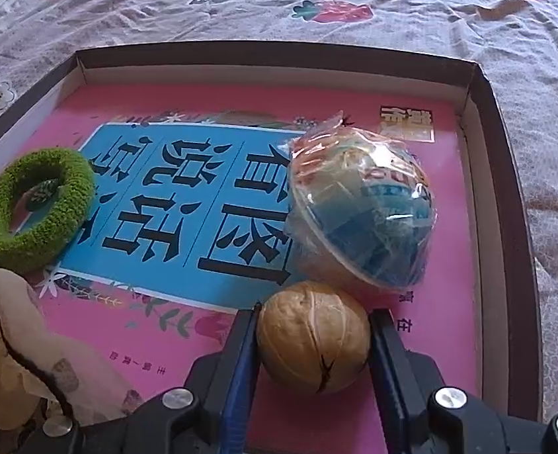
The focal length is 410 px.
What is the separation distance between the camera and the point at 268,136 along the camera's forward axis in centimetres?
22.0

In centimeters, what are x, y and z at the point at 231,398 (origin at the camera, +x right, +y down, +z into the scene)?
(-1.0, 3.6, 8.0)

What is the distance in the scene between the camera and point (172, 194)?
0.638 feet

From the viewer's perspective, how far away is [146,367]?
0.449 ft

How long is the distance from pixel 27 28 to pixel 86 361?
0.48 meters

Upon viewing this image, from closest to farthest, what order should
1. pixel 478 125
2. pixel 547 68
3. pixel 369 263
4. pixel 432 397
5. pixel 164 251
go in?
pixel 432 397 < pixel 369 263 < pixel 164 251 < pixel 478 125 < pixel 547 68

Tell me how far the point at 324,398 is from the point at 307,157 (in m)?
0.08

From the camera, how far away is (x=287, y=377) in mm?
102

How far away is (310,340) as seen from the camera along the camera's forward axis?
100 mm

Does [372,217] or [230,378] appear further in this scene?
[372,217]

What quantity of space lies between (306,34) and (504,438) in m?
0.32

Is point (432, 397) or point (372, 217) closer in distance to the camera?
point (432, 397)

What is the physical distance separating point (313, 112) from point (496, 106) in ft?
0.34

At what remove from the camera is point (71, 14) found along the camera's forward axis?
388mm

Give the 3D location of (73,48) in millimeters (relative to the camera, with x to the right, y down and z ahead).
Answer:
(-204, -169, 331)

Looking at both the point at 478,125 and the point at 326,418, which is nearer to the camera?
the point at 326,418

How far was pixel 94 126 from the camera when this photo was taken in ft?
0.82

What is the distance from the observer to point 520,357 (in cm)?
10.4

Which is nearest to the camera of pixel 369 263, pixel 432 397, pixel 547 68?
pixel 432 397

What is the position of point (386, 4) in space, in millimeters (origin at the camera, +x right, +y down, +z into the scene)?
(103, -221, 351)

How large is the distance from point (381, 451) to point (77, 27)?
45.3 cm

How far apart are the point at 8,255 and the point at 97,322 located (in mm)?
59

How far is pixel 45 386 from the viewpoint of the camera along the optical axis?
0.248 ft
